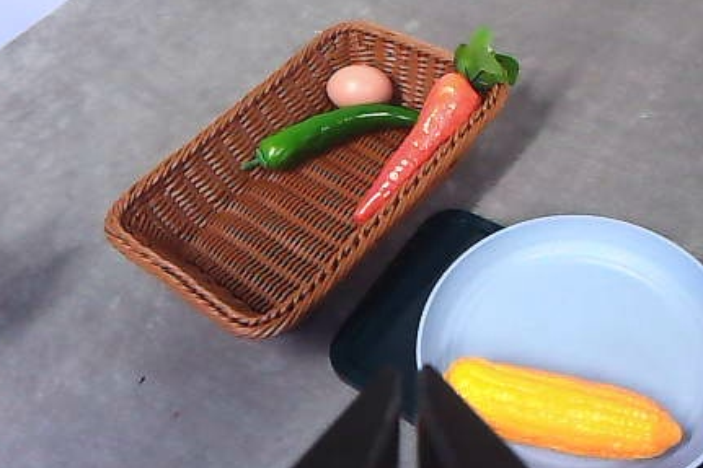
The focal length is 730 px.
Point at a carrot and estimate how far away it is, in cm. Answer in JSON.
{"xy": [415, 141], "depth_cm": 56.2}
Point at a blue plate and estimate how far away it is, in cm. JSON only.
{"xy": [588, 295], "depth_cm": 50.6}
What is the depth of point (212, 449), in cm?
48.4
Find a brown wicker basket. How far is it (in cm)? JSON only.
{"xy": [194, 238], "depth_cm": 59.3}
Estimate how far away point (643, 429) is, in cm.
40.8
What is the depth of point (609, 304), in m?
0.50
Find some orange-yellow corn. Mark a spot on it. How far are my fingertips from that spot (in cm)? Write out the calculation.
Where the fingertips would meet: at (410, 387), depth: about 12.3 cm
Orange-yellow corn: at (563, 411), depth: about 41.6 cm
Ahead = object depth - fingertip depth = 41.6 - 12.3 = 29.3 cm
Right of the fingertips: about 8.9 cm
Down from the fingertips: about 8.4 cm
Straight-line distance = sqrt(ahead^2 + right^2 + down^2) = sqrt(29.3^2 + 8.9^2 + 8.4^2) = 31.8 cm
